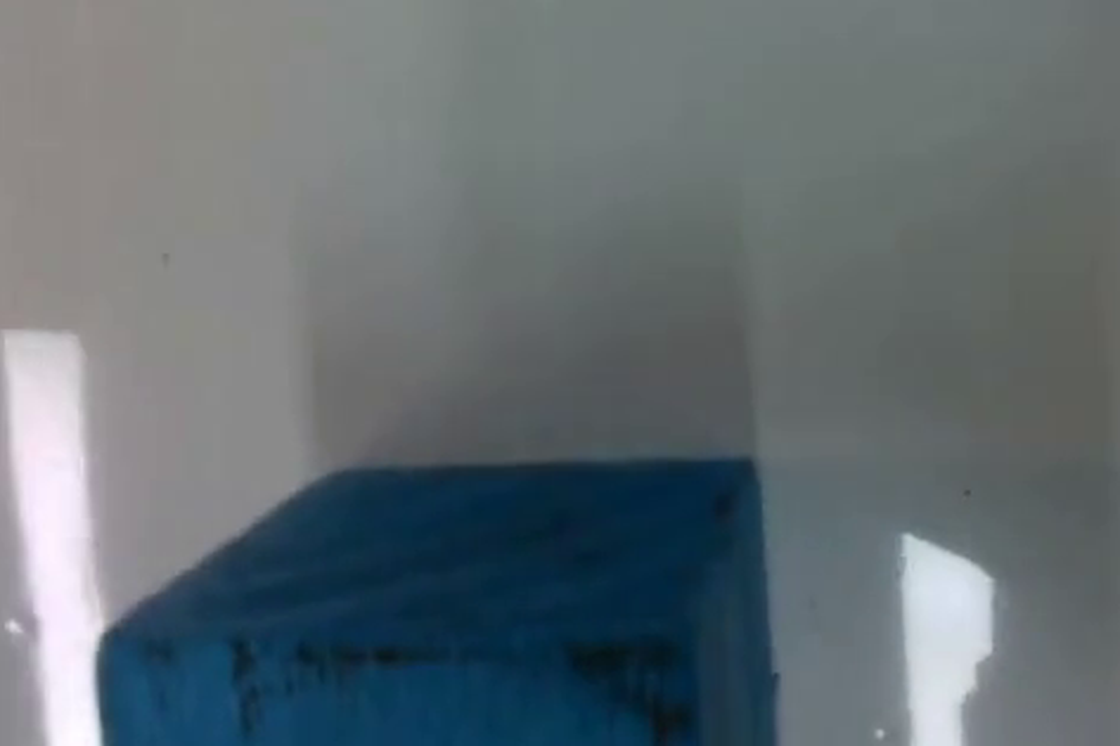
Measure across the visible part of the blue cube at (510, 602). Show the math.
Actual size: about 5.8 cm
Edge pixels: (145, 602), (766, 602)
Apparent size = 766 - 145 = 621 px
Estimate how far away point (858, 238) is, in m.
0.154
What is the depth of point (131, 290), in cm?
16.8
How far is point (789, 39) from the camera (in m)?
0.154
